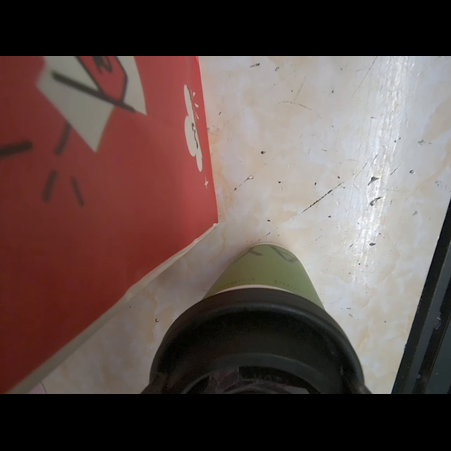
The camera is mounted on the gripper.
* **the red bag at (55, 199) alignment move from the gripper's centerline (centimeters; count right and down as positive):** -3.8, -7.6
